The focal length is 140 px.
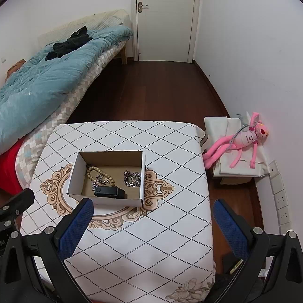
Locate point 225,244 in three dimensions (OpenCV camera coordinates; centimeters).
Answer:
(42.3, 52.5, 61.1)

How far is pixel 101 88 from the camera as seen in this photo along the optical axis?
1.46 m

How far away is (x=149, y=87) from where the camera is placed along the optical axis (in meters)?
1.45

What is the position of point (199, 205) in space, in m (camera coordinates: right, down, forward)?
(0.122, 0.137, 0.330)

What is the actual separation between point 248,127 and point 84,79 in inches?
40.30

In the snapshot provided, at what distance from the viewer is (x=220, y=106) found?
1.24 m

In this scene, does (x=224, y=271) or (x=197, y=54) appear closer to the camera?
(x=224, y=271)

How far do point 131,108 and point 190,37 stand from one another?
1559 mm

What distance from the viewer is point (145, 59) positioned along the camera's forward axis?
1.95 meters

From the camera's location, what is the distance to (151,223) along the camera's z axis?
309 millimetres

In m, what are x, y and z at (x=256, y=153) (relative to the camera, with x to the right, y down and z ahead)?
(0.604, 0.001, 0.666)

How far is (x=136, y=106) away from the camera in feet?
4.11

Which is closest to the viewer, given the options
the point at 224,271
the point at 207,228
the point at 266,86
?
the point at 207,228

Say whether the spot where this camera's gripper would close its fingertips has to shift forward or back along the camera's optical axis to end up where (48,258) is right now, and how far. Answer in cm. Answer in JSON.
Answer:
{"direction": "back", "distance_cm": 8.8}

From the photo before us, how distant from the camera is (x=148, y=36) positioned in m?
1.61

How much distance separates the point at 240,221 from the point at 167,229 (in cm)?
26.9

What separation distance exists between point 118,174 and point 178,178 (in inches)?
6.47

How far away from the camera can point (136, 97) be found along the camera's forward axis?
52.72 inches

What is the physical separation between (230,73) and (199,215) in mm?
1181

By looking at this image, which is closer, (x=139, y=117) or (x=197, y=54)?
(x=139, y=117)

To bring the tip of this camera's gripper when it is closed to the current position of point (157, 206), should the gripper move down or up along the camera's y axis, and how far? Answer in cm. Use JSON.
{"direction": "down", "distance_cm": 9.1}

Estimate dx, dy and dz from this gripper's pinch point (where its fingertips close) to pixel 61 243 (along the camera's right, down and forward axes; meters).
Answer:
(-0.052, 0.007, -0.072)

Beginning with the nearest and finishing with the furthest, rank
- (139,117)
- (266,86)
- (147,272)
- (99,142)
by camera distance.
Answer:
(147,272), (99,142), (266,86), (139,117)

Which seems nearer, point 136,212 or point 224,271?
point 136,212

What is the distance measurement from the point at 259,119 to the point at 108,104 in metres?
1.24

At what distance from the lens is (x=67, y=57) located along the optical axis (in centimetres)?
89.2

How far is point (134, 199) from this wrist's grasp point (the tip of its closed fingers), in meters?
0.16
